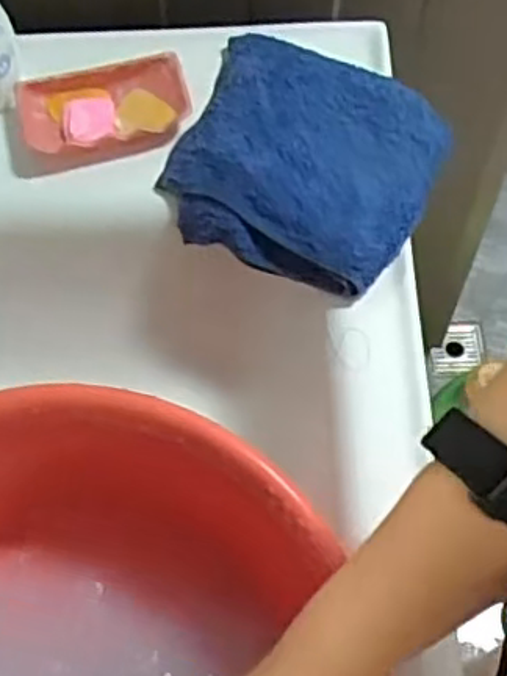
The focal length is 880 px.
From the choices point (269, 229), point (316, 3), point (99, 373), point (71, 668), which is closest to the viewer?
point (71, 668)

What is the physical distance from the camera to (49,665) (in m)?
0.568

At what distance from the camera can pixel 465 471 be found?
1.157 feet

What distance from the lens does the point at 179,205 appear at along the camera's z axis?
64.4 centimetres

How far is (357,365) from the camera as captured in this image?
597 mm

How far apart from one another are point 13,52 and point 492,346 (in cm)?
113.7

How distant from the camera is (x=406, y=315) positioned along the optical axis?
616mm

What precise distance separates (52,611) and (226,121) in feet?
1.215

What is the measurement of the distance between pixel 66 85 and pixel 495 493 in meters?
0.485

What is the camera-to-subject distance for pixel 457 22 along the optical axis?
0.851m

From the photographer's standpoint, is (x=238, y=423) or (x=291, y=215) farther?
(x=238, y=423)

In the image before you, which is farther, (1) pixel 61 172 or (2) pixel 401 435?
(1) pixel 61 172

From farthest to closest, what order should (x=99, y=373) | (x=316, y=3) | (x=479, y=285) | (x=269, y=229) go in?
(x=479, y=285)
(x=316, y=3)
(x=99, y=373)
(x=269, y=229)

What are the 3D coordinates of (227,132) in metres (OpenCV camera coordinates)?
(-0.019, -0.151, 0.654)

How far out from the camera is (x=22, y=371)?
69.8 centimetres

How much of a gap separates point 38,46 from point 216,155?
19.0cm

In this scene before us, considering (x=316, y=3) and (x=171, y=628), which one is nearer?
(x=171, y=628)

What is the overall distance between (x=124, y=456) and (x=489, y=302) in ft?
4.069

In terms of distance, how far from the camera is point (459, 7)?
0.838m

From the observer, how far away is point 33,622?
0.576 meters

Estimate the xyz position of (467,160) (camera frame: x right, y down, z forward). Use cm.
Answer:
(23.4, -19.4, 98.9)

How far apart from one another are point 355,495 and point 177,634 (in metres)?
0.151

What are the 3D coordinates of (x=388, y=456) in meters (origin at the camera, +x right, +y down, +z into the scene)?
(0.090, 0.079, 0.592)
